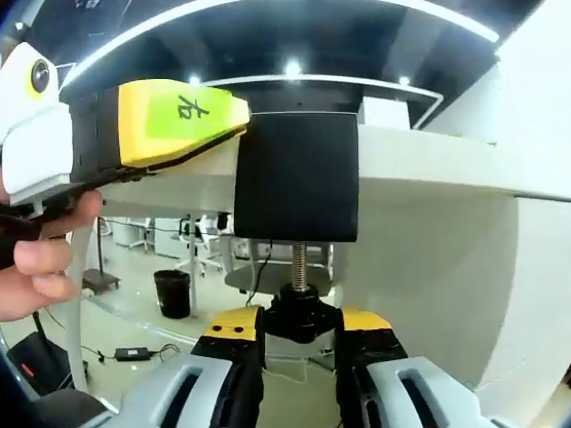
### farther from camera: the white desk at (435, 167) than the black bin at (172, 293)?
No.

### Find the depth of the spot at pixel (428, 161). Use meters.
Approx. 0.074 m.

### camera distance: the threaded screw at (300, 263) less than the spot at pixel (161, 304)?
Yes.

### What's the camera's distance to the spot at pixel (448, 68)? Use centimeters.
Approx. 191.1 cm.

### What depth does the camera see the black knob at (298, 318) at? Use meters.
Approx. 0.097 m.

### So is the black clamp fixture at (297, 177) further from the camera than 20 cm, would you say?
No.

